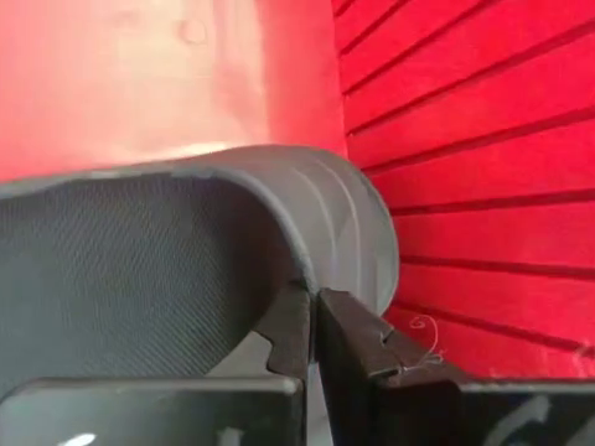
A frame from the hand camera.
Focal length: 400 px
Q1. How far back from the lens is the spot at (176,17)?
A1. In camera coordinates, the spot at (176,17) has a depth of 283 mm.

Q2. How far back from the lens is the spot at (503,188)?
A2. In camera coordinates, the spot at (503,188) has a depth of 210 mm.

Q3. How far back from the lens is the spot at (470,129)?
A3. In camera coordinates, the spot at (470,129) has a depth of 223 mm.

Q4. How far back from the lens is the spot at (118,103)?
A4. In camera coordinates, the spot at (118,103) has a depth of 266 mm.

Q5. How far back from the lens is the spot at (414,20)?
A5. In camera coordinates, the spot at (414,20) has a depth of 253 mm.

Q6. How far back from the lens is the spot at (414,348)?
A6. In camera coordinates, the spot at (414,348) has a depth of 68 mm.

